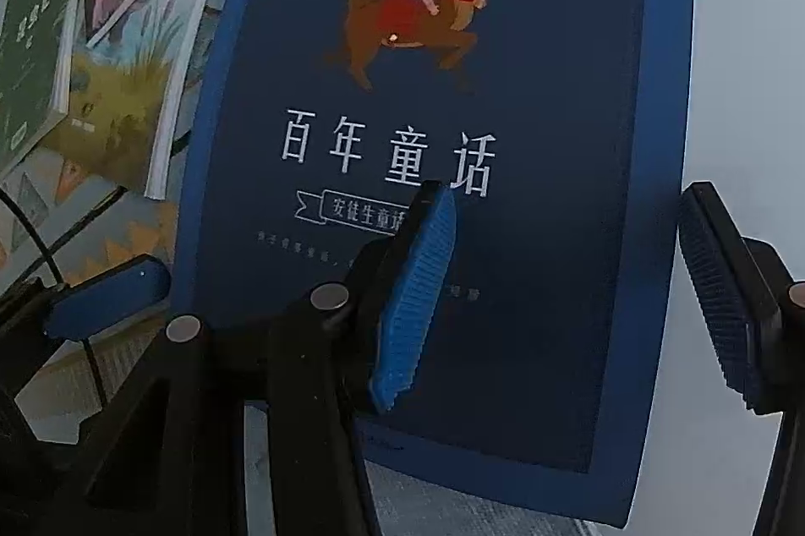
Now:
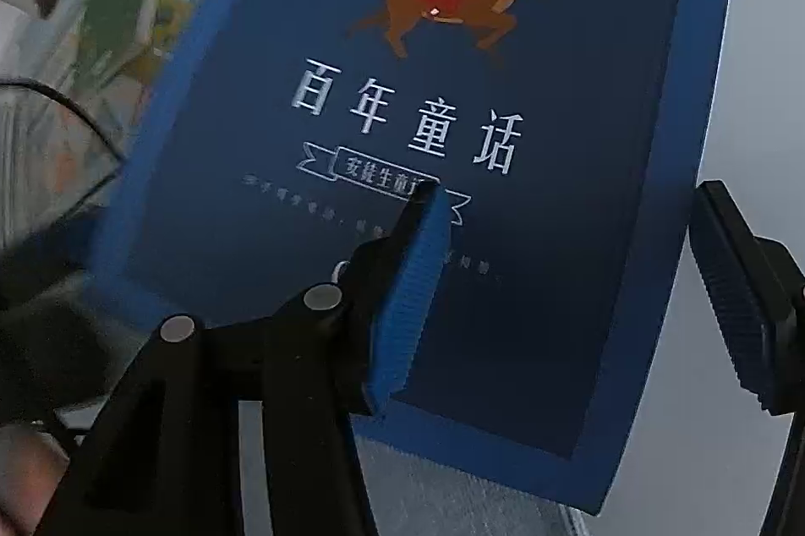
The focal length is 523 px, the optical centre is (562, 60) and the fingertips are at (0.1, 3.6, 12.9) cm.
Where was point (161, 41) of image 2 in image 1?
[80, 109]
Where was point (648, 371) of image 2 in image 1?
[654, 381]
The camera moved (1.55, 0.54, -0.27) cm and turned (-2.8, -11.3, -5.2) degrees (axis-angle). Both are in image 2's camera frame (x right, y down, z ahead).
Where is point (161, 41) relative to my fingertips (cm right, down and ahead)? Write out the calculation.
In image 1: (80, 109)
Lens distortion: too large to triangulate
Estimated depth ~ 22.4 cm
Right of the camera ~ -21.9 cm
Down from the camera ~ -1.1 cm
From the fingertips = (right, down, depth) - fingertips = (-21.9, -1.1, 22.4) - (0.1, 3.6, 12.9) = (-22.0, -4.7, 9.5) cm
Between the fingers? no
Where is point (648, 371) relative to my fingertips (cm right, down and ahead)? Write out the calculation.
In image 1: (654, 381)
Lens distortion: large, but it mostly cancels out here
Corrected for the turn = (654, 381) rotated by (2.8, 11.3, 5.2) degrees = (731, 373)
Disparity in x = 731 - 648 = 83 px
Pixels from centre = 731 - 562 = 169 px
Depth = (focal length * move right - pixels from centre * move ahead) / disparity = (523 * 1.55 - 169 * (-0.27)) / 83 = (810.65 - (-45.63)) / 83 = 856.28 / 83 = 10.3 cm
Right of the camera ~ 2.0 cm
Down from the camera ~ 7.1 cm
From the fingertips = (right, down, depth) - fingertips = (2.0, 7.1, 10.3) - (0.1, 3.6, 12.9) = (1.9, 3.5, -2.6) cm
Between the fingers? no
